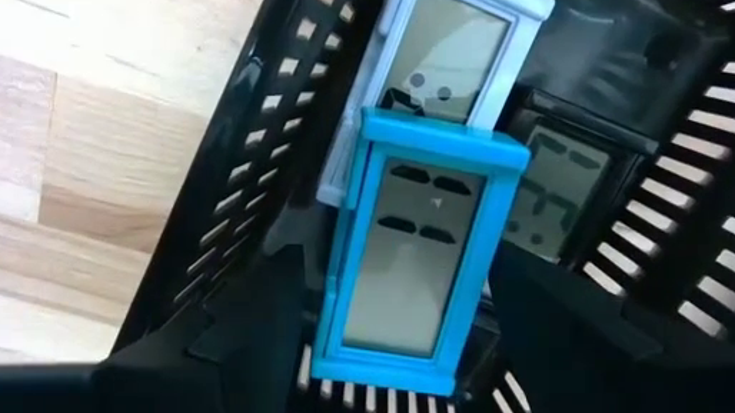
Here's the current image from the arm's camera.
how far away is pixel (x=492, y=20) from the camera in this shot
No need to be exact.
Approx. 10cm

Using depth, how far is pixel (x=631, y=23) from pixel (x=435, y=76)? No need to be exact.
Approx. 6cm

What's the depth to pixel (x=631, y=23)? No need to be exact.
Approx. 12cm

Is pixel (x=435, y=76) less than 5cm away from where the picture was taken? Answer yes or no.
No

What's the depth of pixel (x=403, y=7) in this frame? No need to be exact.
Approx. 10cm

Depth estimate for pixel (x=199, y=62), please. No need to be exact.
Approx. 12cm

What's the range from the camera to pixel (x=159, y=220)? No need to be exact.
Approx. 13cm

